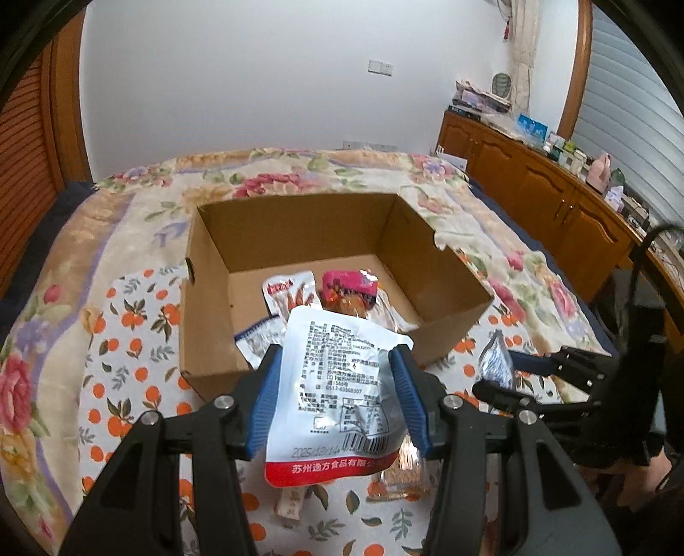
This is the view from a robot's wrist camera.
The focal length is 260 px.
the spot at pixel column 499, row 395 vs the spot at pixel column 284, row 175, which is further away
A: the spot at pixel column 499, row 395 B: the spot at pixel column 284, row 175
B
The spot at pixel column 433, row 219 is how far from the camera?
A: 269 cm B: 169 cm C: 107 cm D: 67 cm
D
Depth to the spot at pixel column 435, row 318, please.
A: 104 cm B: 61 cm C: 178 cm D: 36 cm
D
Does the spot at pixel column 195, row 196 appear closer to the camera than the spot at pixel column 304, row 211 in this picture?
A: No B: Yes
A
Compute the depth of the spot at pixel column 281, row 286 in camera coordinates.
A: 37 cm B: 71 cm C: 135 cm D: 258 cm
A
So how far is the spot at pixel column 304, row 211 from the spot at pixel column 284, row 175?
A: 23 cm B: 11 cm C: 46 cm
C
